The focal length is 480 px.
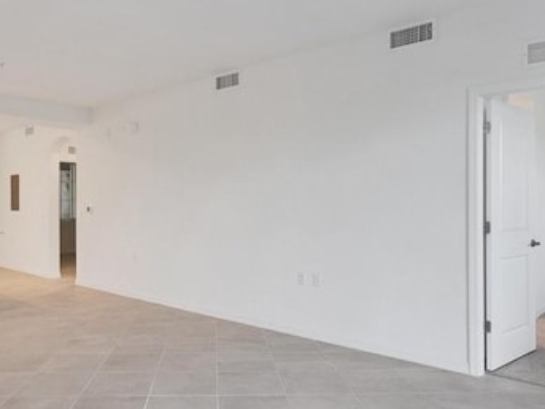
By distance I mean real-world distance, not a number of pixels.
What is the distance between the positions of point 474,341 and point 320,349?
127 cm

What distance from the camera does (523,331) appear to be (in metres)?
4.34

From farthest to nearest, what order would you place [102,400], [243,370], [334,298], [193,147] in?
1. [193,147]
2. [334,298]
3. [243,370]
4. [102,400]

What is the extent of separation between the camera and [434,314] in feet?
13.1

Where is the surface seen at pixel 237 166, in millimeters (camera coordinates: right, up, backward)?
(-406, 420, -5319)

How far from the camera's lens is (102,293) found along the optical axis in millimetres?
6776

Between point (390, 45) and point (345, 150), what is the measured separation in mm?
949

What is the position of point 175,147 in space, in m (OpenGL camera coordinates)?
(-1.24, 0.72, -5.95)

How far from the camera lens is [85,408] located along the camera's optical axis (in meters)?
2.92

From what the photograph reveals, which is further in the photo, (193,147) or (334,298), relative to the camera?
(193,147)

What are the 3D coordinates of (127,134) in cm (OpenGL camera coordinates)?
(-205, 98, -658)

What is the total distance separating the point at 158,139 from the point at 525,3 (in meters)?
4.18

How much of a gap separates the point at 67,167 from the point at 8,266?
8.50 ft

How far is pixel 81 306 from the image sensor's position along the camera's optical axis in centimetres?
590

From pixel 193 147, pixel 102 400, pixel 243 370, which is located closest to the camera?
pixel 102 400

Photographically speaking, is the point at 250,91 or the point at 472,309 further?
the point at 250,91

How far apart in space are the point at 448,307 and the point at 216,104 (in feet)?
10.7

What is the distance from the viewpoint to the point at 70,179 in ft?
34.5

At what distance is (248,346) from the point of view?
442 cm

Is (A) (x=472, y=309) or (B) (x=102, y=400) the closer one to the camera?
(B) (x=102, y=400)

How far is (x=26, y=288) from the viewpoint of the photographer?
7049mm

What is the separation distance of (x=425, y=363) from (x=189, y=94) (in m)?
3.89

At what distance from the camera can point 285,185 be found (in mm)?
4908
